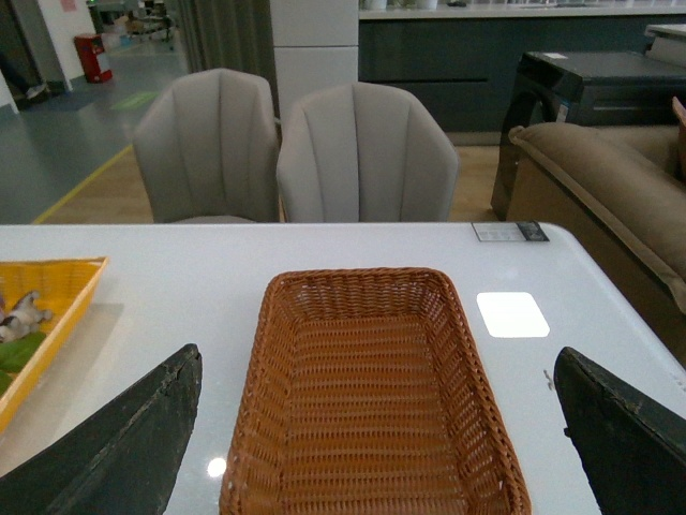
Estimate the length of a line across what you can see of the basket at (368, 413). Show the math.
Physical size ≈ 24.4 cm
Opposite edges: (243, 391), (491, 390)
Size in pixels = √((491 − 243)² + (391 − 390)²) = 248 px
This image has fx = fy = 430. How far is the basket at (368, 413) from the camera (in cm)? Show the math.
Depth = focal length × physical size ÷ size in pixels = 430 × 24.4 ÷ 248 = 42.3 cm
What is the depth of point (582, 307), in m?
0.651
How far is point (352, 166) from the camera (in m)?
1.142
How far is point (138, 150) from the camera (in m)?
1.298
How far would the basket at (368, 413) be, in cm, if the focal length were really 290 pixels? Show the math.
Depth = focal length × physical size ÷ size in pixels = 290 × 24.4 ÷ 248 = 28.5 cm
